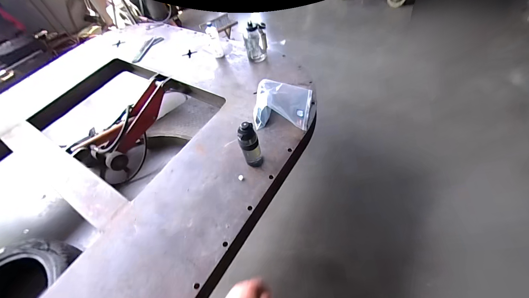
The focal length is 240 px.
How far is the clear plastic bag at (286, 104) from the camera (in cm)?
122.3
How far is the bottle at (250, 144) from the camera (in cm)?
100.8
